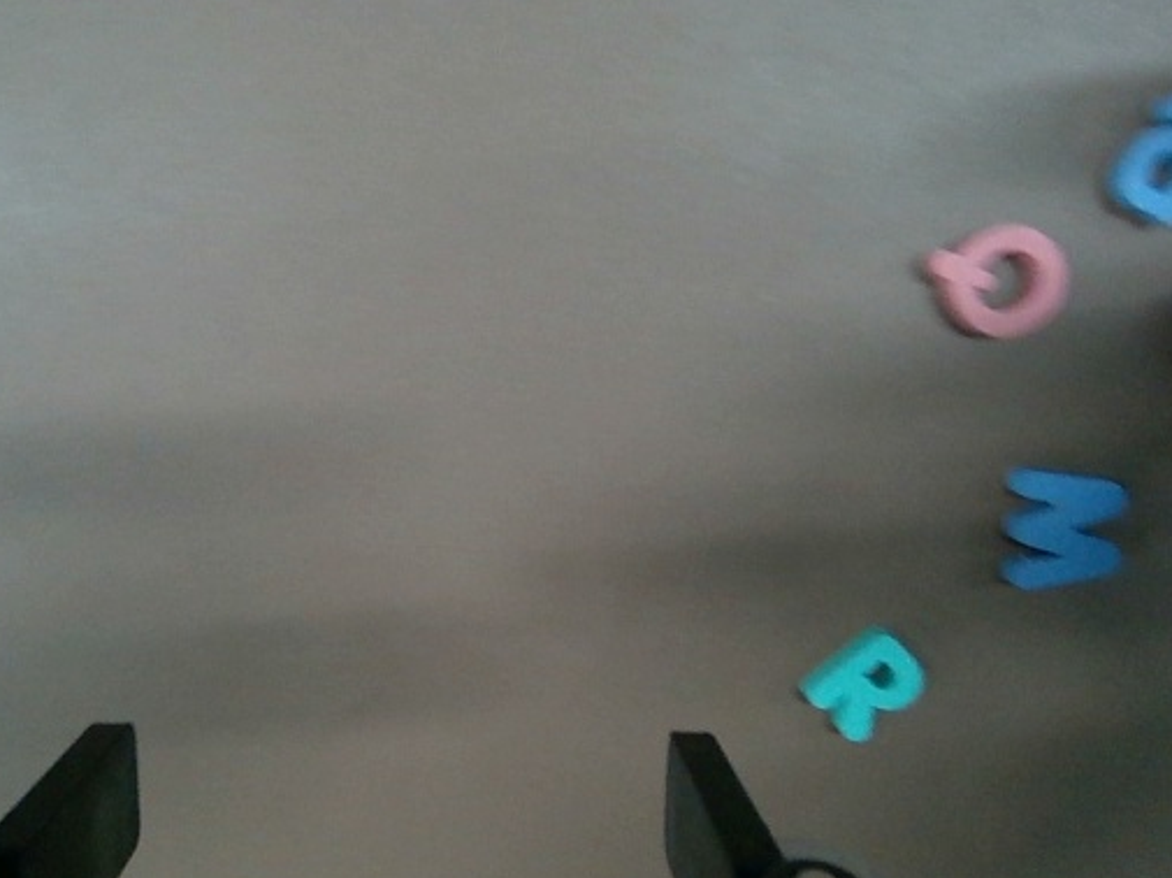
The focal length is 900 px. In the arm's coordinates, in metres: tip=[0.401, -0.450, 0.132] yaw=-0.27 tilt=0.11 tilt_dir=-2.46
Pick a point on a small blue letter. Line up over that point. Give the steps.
Small blue letter: pixel (873, 674)
Where the gripper would land: (455, 548)
Offset right in the image ≈ 0.139 m
Offset up in the image ≈ -0.044 m
Image right, in the arm's axes = (cos(yaw), sin(yaw)) = (cos(-0.27), sin(-0.27)) = (0.964, -0.267)
Image up, in the arm's axes = (-sin(yaw), cos(yaw)) = (0.267, 0.964)
Move = offset right × image right + offset up × image up = 0.139 × (0.964, -0.267) + (-0.044) × (0.267, 0.964) = (0.122, -0.080) m
Target = tip + move = (0.401, -0.450) + (0.122, -0.080) = (0.523, -0.530) m
Distance to move = √(0.122² + (-0.080)²) = 0.146 m
Already lined up (within 0.02 m)? 0.146 ≥ 0.02, so no
